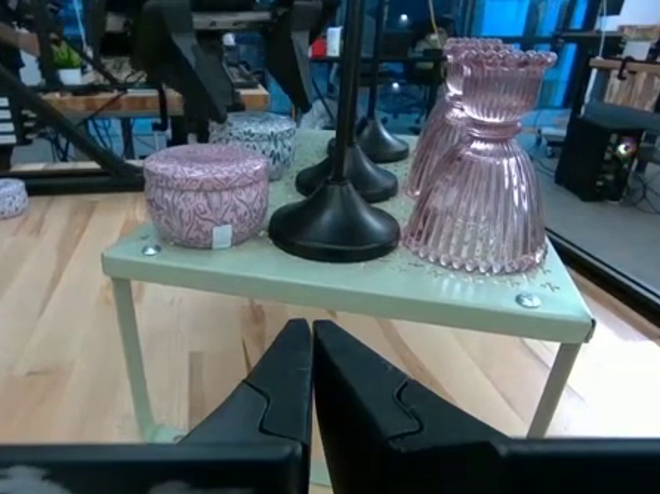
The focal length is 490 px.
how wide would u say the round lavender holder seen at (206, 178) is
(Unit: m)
0.058

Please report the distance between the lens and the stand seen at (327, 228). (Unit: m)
0.229

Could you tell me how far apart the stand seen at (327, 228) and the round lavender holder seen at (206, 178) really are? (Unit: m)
0.061

